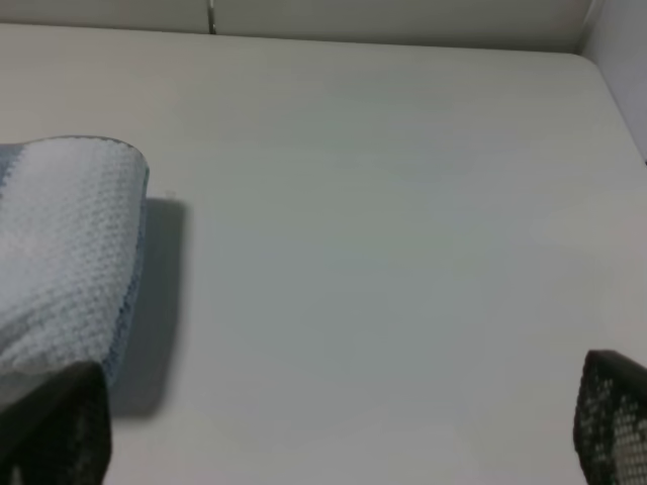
point (531, 342) z distance from camera = 0.43m
the side wall seen at (617, 61) depth (from camera) = 0.63m
nearest to cam (point (429, 425)|point (552, 32)) = point (429, 425)
point (65, 267) depth estimate = 0.37m
distance from camera to point (374, 175) = 0.54m
point (159, 18) camera depth = 0.66m
